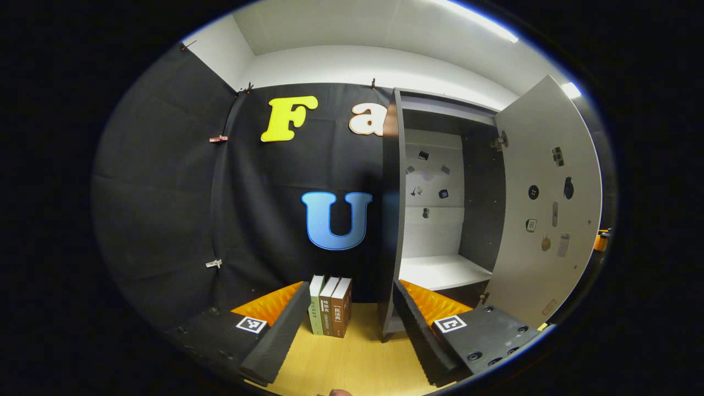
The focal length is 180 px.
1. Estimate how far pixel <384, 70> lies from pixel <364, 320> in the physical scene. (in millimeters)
roughly 1645 millimetres
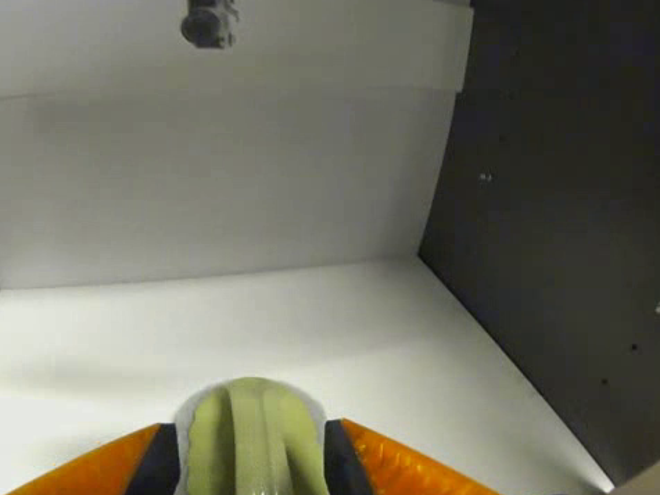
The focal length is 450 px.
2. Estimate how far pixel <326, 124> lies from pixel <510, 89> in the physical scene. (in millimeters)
roughly 137 millimetres
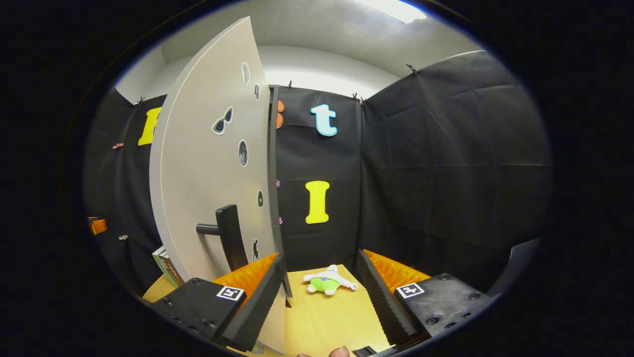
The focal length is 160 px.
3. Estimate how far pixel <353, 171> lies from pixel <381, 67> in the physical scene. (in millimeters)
roughly 1557 millimetres
